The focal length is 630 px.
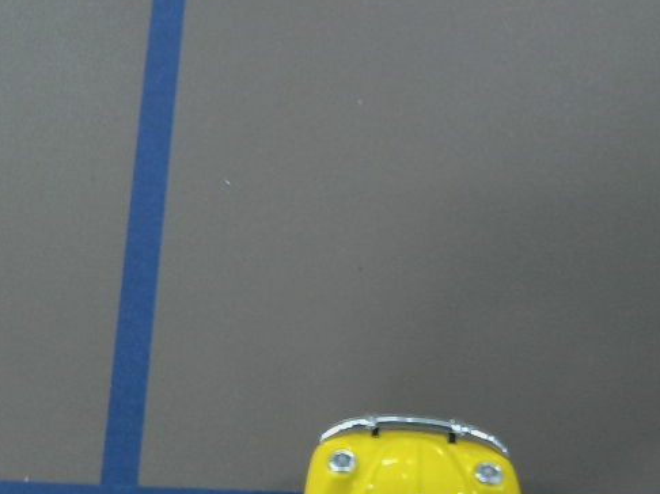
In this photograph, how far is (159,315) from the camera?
0.596ft

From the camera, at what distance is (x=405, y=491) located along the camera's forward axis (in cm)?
12.8

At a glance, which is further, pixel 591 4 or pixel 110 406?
pixel 591 4

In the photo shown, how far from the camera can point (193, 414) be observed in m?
0.176

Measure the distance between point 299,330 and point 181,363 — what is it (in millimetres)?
34

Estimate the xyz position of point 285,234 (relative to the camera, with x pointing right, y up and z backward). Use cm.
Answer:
(-1.3, 0.4, -18.7)

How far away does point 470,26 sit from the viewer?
0.672ft

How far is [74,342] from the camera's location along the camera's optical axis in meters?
0.179

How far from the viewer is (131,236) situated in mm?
186

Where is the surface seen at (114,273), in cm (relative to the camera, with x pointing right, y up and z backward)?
(-6.2, -0.8, -18.4)

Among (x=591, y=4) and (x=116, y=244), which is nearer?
(x=116, y=244)

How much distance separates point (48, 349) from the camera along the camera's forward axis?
178 millimetres

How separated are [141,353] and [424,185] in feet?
0.313

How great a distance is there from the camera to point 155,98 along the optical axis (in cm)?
19.7

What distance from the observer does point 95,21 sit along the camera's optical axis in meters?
0.203

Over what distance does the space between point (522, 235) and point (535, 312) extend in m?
0.023

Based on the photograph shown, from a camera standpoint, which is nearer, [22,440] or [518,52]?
[22,440]

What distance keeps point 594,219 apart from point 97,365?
0.151m

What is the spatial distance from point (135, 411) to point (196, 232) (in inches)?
2.07

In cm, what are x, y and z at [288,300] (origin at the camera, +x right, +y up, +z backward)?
(-1.2, -1.6, -18.3)

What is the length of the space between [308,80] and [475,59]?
0.055 meters
